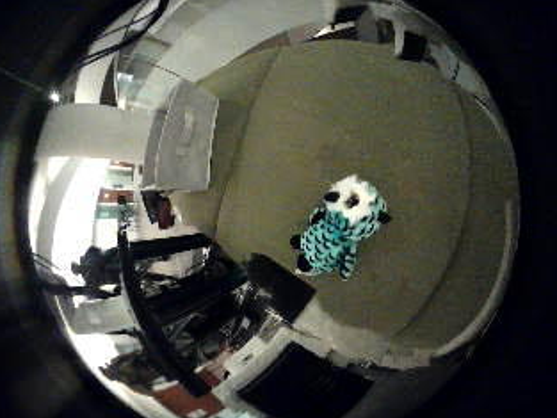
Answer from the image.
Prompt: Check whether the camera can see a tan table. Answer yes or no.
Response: yes

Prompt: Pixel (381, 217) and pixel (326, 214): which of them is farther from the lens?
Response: pixel (326, 214)

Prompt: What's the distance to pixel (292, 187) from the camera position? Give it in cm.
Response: ~26.0 centimetres

